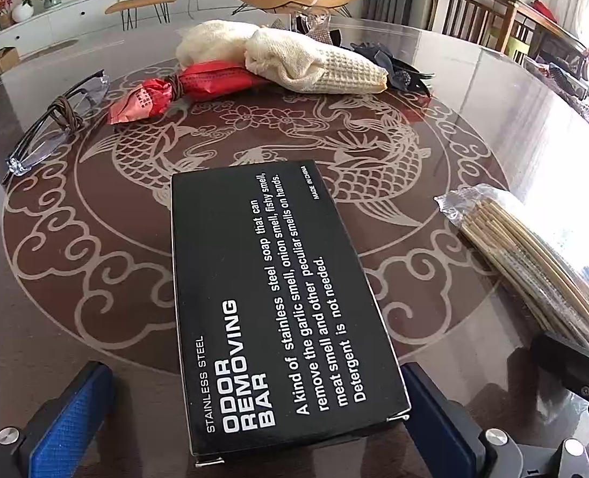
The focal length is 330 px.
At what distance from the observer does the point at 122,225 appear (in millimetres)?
148

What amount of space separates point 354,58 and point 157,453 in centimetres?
27.6

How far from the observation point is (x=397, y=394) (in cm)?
7.9

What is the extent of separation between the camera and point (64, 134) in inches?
7.59

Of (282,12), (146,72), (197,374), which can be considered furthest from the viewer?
(282,12)

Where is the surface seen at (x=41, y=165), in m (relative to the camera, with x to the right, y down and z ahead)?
(-0.171, -0.057, 0.177)

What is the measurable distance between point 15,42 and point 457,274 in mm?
3240

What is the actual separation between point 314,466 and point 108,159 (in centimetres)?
19.9

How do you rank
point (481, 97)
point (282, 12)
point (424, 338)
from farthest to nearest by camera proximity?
point (282, 12) → point (481, 97) → point (424, 338)

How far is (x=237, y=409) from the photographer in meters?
0.072

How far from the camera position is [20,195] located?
158mm

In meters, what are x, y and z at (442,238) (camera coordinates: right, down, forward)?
(0.079, -0.002, 0.165)

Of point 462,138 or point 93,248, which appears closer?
point 93,248

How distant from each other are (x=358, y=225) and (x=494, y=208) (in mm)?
87

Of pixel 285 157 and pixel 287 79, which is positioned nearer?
pixel 285 157

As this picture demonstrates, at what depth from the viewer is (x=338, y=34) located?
286 millimetres

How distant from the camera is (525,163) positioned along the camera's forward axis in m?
0.240

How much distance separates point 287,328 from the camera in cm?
8.7

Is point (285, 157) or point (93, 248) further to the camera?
point (285, 157)

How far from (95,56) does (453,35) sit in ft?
7.727

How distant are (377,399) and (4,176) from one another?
0.255 meters

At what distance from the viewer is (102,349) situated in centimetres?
10.9

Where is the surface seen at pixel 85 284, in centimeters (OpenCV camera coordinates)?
(-9.3, 1.9, 12.5)
